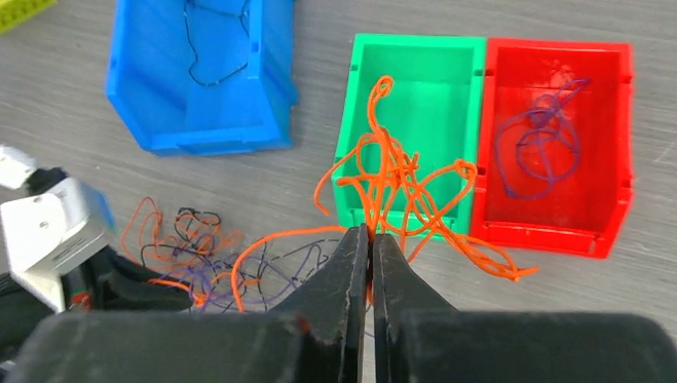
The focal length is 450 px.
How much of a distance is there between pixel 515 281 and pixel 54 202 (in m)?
0.363

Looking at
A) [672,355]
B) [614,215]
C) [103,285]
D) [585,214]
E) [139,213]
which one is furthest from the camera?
[139,213]

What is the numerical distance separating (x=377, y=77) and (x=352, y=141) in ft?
0.308

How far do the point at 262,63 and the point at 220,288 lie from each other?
0.235m

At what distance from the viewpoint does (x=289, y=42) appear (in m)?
0.506

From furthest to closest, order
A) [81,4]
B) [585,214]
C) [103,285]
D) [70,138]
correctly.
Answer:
1. [81,4]
2. [70,138]
3. [585,214]
4. [103,285]

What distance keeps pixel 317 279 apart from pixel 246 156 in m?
0.419

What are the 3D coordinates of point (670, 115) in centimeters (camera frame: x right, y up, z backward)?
(32.2, 7.4, -40.0)

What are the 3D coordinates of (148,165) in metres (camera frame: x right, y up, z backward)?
(-0.217, 0.030, -0.532)

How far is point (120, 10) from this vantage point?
44.4 centimetres

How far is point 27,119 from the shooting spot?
59.2 centimetres

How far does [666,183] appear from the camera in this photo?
388mm

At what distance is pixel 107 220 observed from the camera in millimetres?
275

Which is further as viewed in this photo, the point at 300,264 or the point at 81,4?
the point at 81,4

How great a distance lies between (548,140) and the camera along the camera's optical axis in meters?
0.422

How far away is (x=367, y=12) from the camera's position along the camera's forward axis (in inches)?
19.94

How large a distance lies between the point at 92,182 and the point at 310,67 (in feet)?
0.951

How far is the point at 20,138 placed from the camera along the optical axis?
58.7 centimetres

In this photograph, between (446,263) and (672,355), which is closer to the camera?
(672,355)

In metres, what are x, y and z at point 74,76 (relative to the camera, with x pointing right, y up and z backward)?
(-0.332, 0.145, -0.589)

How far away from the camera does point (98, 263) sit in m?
0.307

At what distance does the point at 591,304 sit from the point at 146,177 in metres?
0.487

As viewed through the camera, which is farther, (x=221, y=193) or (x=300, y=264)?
(x=221, y=193)
